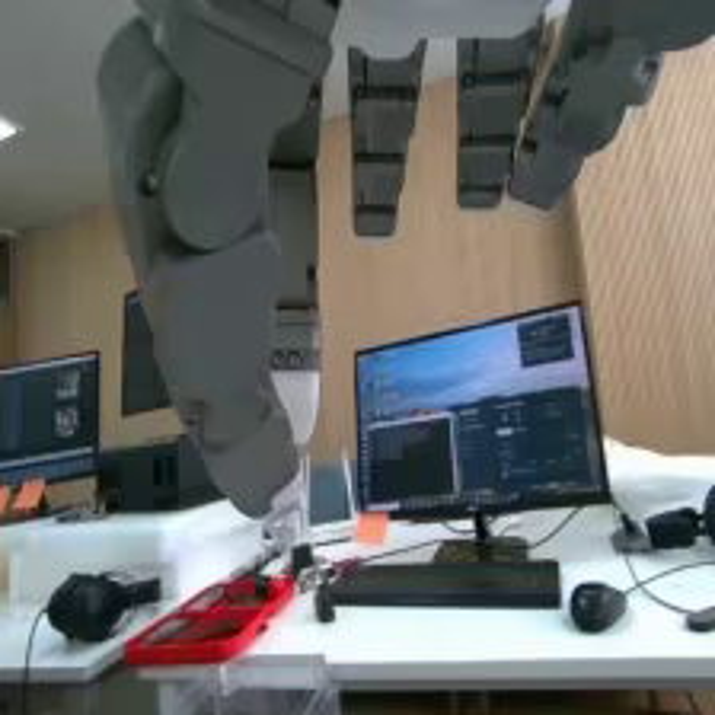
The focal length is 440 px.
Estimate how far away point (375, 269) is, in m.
2.83
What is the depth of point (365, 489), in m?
1.06
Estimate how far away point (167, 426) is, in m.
2.94
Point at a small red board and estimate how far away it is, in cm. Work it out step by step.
Location: (221, 620)
Edge pixels: (153, 666), (287, 580)
Apparent size = sqrt((287 - 153)^2 + (666 - 580)^2) = 159 px
Physical size ≈ 27.1 cm
Distance from the camera = focal length * physical size / apparent size = 440 * 27.1 / 159 = 75.0 cm
